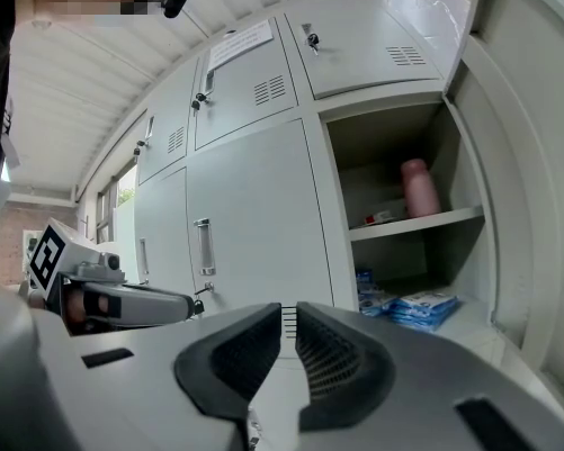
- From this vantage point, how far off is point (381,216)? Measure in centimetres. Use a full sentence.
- Measured from the camera, point (381,216) is 42.4 centimetres away.
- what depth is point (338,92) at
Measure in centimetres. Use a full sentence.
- The camera sees point (338,92) at a depth of 24.9 centimetres.
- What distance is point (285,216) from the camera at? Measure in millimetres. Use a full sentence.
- Measured from the camera, point (285,216) is 273 millimetres away.
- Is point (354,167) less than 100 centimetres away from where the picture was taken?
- yes
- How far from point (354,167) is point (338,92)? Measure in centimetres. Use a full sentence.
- The direct distance between point (338,92) and point (354,167) works out to 35.4 centimetres.
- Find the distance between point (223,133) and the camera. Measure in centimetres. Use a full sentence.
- In this image, the depth of point (223,133) is roughly 33.7 centimetres.
